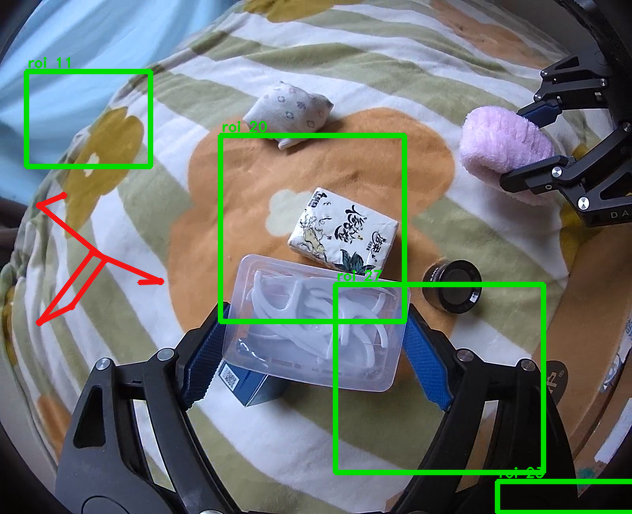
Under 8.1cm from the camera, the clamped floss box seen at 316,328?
no
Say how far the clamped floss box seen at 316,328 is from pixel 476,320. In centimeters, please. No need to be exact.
13
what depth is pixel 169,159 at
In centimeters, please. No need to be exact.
24
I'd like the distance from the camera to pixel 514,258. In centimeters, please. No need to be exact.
15
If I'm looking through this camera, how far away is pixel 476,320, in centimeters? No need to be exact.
15
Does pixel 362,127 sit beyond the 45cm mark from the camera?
no
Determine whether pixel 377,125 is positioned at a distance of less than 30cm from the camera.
yes
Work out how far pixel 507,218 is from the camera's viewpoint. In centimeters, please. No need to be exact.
16
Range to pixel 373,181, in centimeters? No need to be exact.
19
